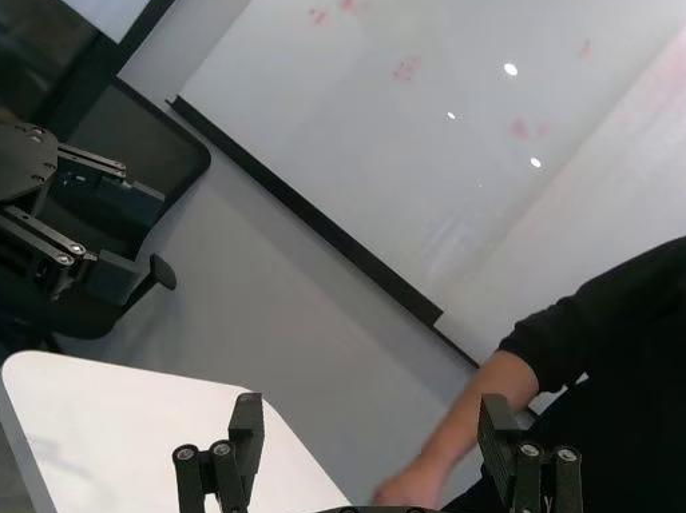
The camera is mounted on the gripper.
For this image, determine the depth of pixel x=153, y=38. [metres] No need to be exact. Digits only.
2.3

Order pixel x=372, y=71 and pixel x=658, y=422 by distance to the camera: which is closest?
pixel x=658, y=422

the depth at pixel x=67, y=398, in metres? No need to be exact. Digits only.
0.4

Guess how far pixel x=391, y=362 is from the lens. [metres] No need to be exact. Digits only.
1.4

